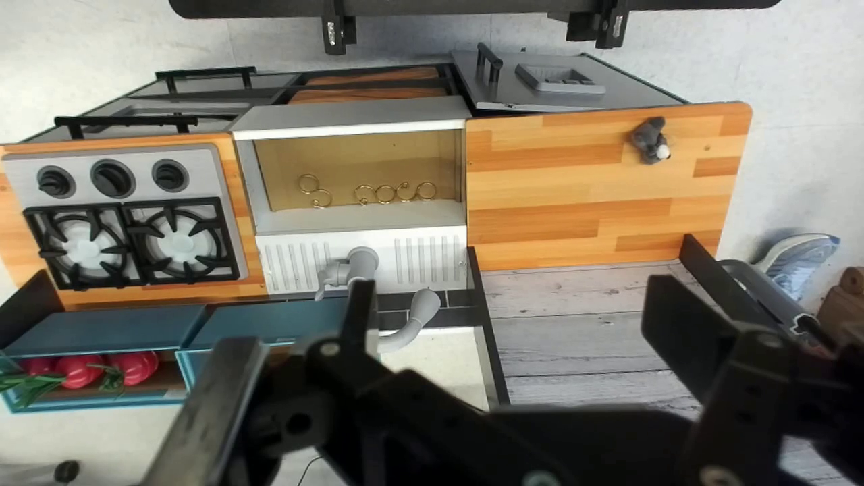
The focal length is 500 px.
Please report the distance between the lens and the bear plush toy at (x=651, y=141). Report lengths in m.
0.722 m
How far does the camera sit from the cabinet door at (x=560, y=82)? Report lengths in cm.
86.1 cm
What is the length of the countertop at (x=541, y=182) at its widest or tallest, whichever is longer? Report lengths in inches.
16.8 in
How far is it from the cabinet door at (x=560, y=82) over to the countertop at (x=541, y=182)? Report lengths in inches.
8.4 in
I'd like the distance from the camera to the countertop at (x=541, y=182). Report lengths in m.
0.772 m
